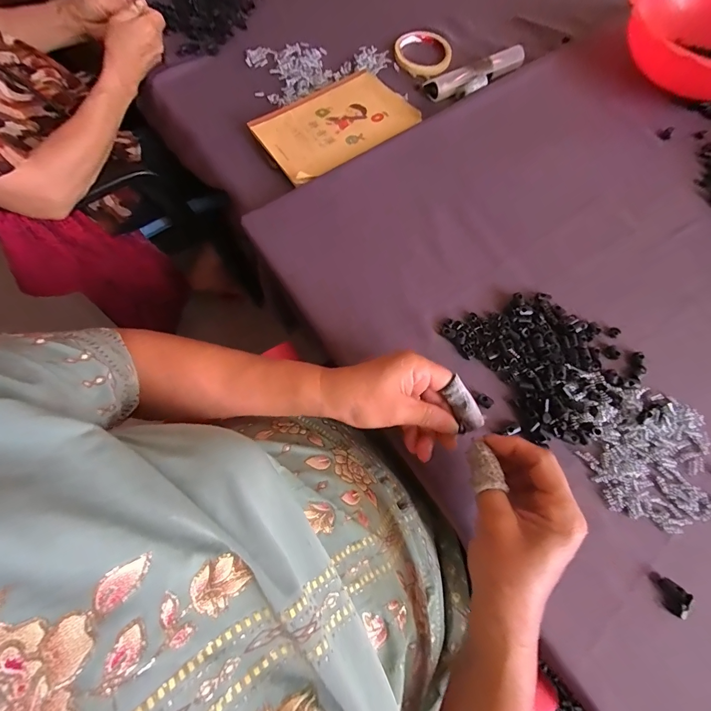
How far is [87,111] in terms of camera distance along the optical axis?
1.599ft

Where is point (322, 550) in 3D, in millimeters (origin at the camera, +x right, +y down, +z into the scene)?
(-21, 126, 225)

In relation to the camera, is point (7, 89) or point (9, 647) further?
point (7, 89)

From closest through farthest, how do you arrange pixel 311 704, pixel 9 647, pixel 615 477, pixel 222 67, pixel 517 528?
pixel 9 647 < pixel 311 704 < pixel 517 528 < pixel 615 477 < pixel 222 67

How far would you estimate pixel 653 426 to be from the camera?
1.111 ft

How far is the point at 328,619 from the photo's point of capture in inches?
8.05

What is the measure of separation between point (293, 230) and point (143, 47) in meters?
0.381

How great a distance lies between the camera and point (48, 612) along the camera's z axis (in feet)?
0.463

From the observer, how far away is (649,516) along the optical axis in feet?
1.034

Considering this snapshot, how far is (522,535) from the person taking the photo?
0.758 ft

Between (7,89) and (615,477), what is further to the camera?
(7,89)

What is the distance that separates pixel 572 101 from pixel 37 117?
788mm

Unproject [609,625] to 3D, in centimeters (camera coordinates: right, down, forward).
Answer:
(22.0, 23.4, 30.2)

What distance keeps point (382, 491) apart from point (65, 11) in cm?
89.5

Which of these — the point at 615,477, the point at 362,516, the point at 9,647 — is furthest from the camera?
the point at 615,477

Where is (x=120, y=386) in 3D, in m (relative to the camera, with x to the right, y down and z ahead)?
(-0.188, 0.025, 0.278)

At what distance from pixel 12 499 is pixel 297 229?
408 millimetres

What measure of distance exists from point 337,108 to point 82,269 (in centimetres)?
47.2

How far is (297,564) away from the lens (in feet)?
0.682

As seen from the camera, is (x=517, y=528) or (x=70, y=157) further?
(x=70, y=157)

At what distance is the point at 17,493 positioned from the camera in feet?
0.502

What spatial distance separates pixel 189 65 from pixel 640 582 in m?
0.892

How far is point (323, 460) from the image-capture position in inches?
12.39
